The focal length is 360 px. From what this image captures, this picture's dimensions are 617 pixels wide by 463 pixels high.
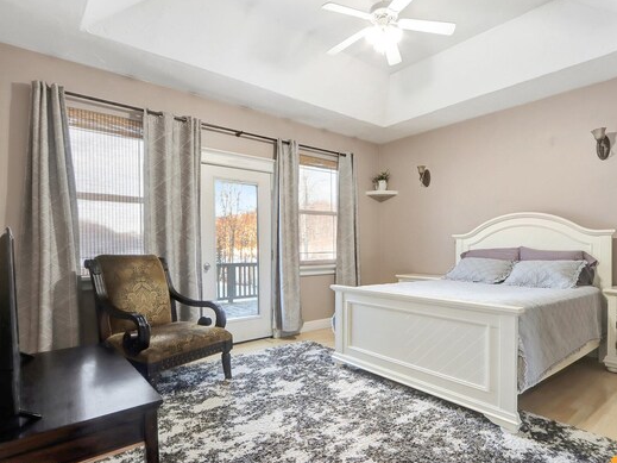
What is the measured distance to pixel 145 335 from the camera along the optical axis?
2431 mm

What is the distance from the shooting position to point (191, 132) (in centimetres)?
357

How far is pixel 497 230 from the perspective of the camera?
3.99 m

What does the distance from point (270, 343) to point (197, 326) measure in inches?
49.2

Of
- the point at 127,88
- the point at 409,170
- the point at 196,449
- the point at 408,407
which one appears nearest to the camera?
the point at 196,449

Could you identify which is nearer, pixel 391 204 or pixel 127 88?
pixel 127 88

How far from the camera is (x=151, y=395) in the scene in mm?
1372

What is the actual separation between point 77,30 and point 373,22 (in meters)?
2.13

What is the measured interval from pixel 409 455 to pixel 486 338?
829 mm

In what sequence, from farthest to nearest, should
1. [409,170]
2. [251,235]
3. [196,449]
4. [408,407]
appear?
[409,170] → [251,235] → [408,407] → [196,449]

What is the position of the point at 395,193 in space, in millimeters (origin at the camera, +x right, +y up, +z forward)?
(1237, 535, 5075)

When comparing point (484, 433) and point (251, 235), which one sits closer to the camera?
point (484, 433)

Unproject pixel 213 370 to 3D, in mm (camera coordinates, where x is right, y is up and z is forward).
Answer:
(-815, -1202, 3117)

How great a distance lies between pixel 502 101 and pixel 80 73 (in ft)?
13.3

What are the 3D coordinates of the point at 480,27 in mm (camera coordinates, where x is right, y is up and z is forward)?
(1662, 1951, 3445)

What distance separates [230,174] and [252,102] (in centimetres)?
81

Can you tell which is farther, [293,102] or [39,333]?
[293,102]

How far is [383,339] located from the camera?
2803mm

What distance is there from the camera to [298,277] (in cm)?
435

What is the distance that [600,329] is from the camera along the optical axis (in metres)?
3.04

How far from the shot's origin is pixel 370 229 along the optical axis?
534 cm

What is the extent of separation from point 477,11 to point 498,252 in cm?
234

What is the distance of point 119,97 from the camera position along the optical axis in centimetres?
329
